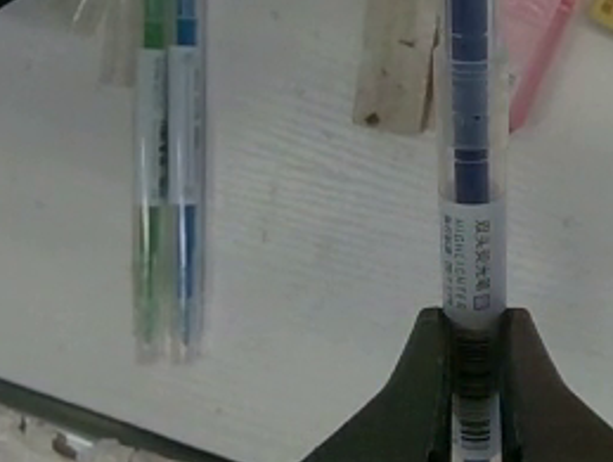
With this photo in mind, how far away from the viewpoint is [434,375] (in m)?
0.111

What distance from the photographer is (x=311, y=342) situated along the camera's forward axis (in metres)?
0.300

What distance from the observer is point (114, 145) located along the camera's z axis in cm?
30.9

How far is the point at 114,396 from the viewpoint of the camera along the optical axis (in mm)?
328

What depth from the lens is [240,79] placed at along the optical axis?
0.291 m

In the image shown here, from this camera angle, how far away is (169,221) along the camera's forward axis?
1.003 ft

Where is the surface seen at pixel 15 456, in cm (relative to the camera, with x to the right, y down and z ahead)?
(-9.5, 7.5, 33.6)

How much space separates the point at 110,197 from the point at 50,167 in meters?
0.022

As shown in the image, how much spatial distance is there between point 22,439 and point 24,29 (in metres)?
0.135

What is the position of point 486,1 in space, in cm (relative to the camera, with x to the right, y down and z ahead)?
(2.2, -2.8, 11.1)

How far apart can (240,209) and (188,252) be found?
22 millimetres

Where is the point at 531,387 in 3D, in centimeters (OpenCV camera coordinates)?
(2.6, 1.8, 10.5)

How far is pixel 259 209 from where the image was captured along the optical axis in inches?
11.70

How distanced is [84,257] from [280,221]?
2.72 inches

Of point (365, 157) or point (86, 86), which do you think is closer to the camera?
point (365, 157)

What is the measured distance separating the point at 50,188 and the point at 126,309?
0.046 metres

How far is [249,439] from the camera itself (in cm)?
31.4

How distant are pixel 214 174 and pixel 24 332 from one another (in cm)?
8.9

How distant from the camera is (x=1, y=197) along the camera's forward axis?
1.074 feet
